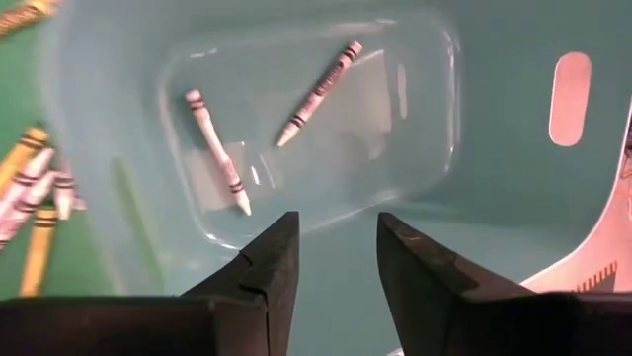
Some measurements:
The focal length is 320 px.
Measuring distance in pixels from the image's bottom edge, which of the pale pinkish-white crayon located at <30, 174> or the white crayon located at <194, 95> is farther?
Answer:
the white crayon
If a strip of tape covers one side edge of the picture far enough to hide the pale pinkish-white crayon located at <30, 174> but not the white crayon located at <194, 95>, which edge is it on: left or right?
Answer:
left
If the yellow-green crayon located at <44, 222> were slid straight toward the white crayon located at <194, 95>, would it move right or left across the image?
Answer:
right
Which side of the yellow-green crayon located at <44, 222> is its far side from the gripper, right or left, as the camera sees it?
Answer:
left
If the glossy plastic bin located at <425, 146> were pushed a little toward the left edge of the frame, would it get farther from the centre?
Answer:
no
